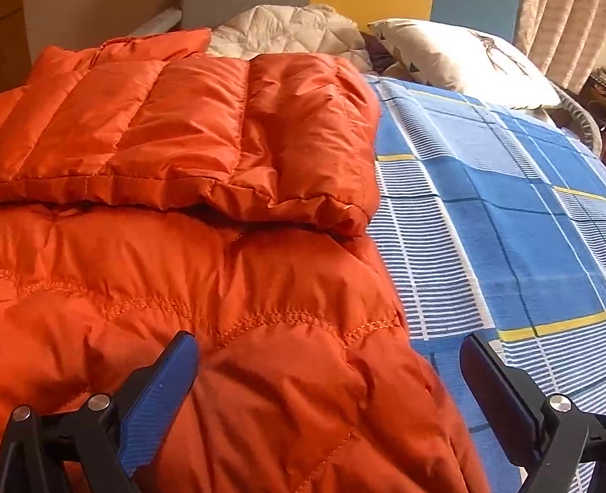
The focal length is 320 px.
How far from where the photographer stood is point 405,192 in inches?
8.68

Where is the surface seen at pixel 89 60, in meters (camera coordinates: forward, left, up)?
(0.235, 0.225, 0.188)

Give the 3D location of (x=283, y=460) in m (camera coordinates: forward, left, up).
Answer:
(0.079, 0.007, -0.062)

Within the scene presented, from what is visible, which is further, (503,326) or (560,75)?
(560,75)

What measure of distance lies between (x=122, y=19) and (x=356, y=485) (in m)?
1.526

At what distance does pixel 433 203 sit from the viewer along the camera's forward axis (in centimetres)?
21.2

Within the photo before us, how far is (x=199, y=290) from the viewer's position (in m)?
0.118

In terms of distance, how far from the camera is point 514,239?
0.200 meters

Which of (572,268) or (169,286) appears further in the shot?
(572,268)

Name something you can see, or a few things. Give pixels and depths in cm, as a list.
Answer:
- orange jacket (173, 263): 12.3 cm
- blue plaid bedsheet (528, 232): 20.8 cm

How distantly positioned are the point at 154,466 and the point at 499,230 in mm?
243

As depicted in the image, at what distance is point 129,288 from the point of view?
0.115 meters

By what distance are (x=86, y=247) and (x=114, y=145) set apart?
58 millimetres

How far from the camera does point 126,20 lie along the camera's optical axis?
0.928 m

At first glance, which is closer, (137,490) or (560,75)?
(137,490)

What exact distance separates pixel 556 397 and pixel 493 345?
95 millimetres

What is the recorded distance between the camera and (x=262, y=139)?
160 mm

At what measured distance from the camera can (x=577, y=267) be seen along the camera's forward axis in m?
0.191
